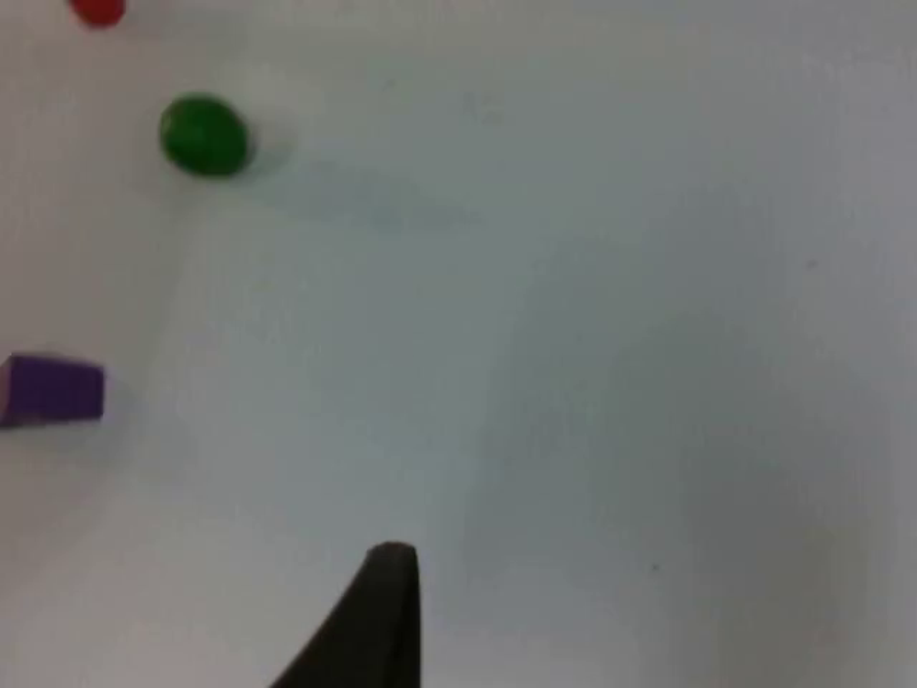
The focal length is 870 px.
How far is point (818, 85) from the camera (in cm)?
47.0
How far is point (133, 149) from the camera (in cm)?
49.4
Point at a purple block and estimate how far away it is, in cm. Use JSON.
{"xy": [46, 390], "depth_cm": 41.1}
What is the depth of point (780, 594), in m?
0.368
